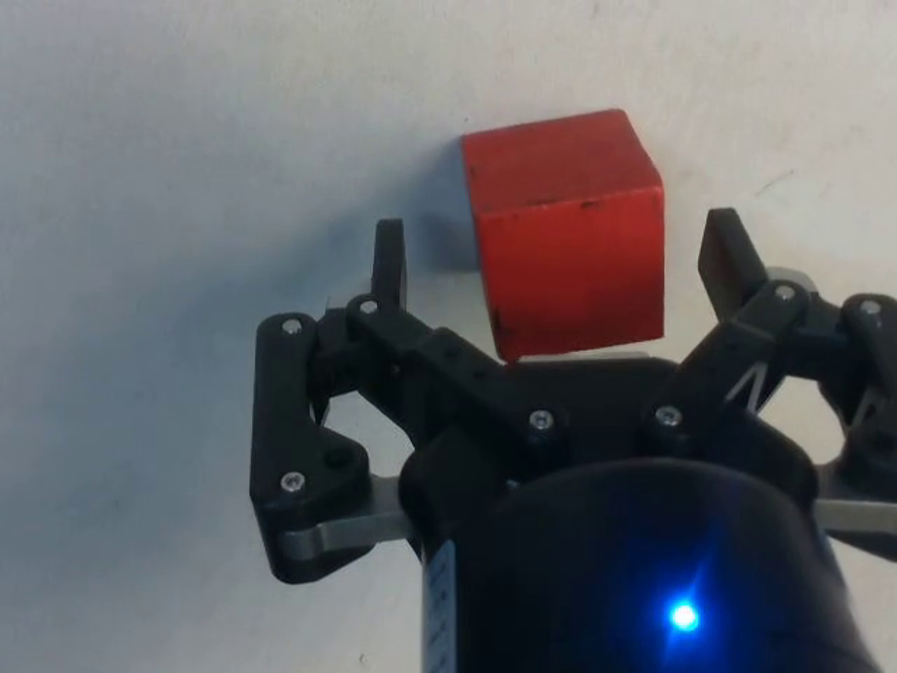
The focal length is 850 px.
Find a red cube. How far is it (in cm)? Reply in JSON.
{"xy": [565, 189], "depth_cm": 22.4}
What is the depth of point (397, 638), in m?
0.41
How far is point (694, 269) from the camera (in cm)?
29.4
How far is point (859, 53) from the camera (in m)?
0.25
